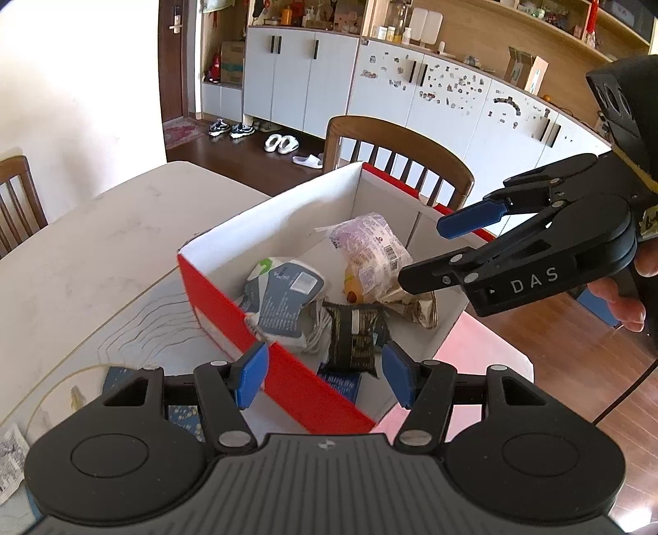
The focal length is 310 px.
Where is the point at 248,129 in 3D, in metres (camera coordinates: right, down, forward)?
(-0.643, -1.221, 2.343)

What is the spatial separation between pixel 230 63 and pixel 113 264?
97.98 inches

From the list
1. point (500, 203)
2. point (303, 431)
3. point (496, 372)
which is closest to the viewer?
point (496, 372)

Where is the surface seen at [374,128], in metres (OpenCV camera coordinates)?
(0.141, -0.409, 0.787)

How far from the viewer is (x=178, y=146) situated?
217.2 cm

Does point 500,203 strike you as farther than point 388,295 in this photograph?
No

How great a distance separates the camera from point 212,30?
6.470ft

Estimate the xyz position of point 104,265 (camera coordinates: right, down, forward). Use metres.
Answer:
(-0.309, -0.012, 0.351)

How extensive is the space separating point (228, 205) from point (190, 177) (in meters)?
0.13

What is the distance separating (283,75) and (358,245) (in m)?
2.14

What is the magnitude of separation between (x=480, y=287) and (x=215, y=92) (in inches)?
116.05

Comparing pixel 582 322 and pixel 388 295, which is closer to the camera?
pixel 388 295

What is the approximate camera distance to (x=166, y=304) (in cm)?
33.1

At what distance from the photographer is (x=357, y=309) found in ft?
0.93

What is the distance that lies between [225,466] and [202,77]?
311.9 centimetres

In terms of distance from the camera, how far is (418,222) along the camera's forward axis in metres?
0.39

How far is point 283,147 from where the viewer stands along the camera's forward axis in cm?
219.4

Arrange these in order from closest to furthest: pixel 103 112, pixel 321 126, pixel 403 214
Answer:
pixel 403 214 < pixel 103 112 < pixel 321 126

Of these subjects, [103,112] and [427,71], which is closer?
[103,112]

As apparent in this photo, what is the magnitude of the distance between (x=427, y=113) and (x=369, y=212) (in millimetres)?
1515

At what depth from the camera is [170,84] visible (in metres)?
2.24

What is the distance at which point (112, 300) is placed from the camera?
1.045 ft

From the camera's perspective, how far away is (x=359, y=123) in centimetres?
79.8
